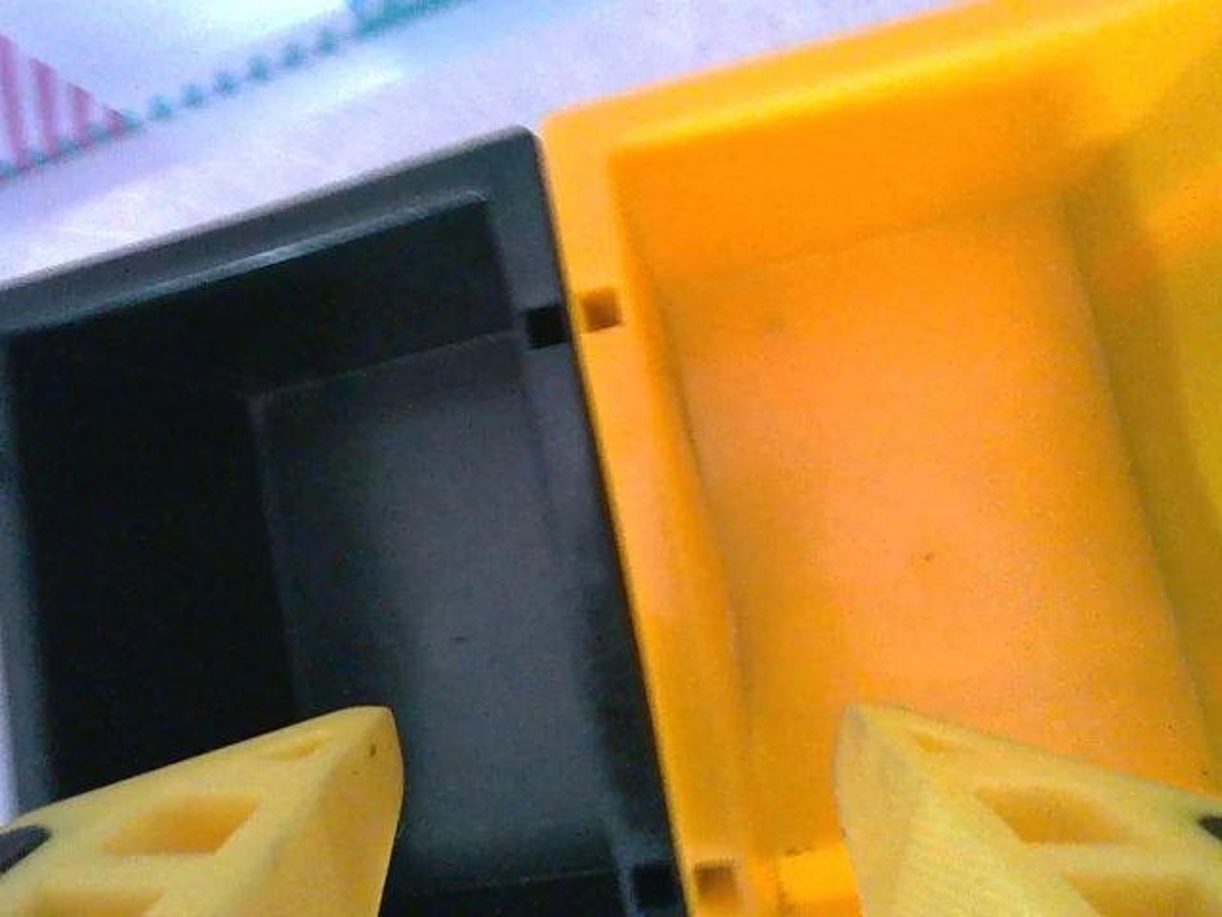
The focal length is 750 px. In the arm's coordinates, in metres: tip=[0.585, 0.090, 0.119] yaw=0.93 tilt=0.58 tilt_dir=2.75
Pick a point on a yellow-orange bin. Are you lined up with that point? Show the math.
Yellow-orange bin: pixel (900, 423)
Spot straight below the gripper: (634, 708)
Error right in the image ≈ 0.057 m
Error up in the image ≈ 0.052 m
Image right, in the arm's axes = (cos(yaw), sin(yaw)) = (cos(0.93), sin(0.93)) = (0.598, 0.802)
Image up, in the arm's axes = (-sin(yaw), cos(yaw)) = (-0.802, 0.598)
Move = error right · image right + error up · image up = 0.057 · (0.598, 0.802) + 0.052 · (-0.802, 0.598) = (-0.008, 0.077) m
New position = tip + move = (0.585, 0.090) + (-0.008, 0.077) = (0.577, 0.167) m
Length of the move = √((-0.008)² + 0.077²) = 0.077 m
Lined up (within 0.02 m)? 0.077 ≥ 0.02, so no
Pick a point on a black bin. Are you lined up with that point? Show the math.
Black bin: pixel (363, 533)
Spot straight below the gripper: (634, 708)
Error right in the image ≈ -0.085 m
Error up in the image ≈ 0.027 m
Image right, in the arm's axes = (cos(yaw), sin(yaw)) = (cos(0.93), sin(0.93)) = (0.598, 0.802)
Image up, in the arm's axes = (-sin(yaw), cos(yaw)) = (-0.802, 0.598)
Move = error right · image right + error up · image up = -0.085 · (0.598, 0.802) + 0.027 · (-0.802, 0.598) = (-0.072, -0.052) m
New position = tip + move = (0.585, 0.090) + (-0.072, -0.052) = (0.513, 0.038) m
Length of the move = √((-0.072)² + (-0.052)²) = 0.089 m
Lined up (within 0.02 m)? 0.089 ≥ 0.02, so no
